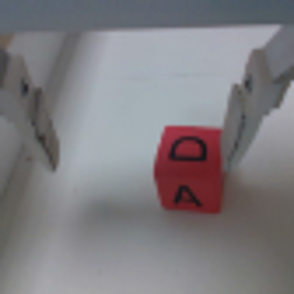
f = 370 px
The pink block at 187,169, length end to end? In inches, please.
About 1.7 inches

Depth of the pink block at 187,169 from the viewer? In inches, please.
About 7.1 inches

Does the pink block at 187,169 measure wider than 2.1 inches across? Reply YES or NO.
NO

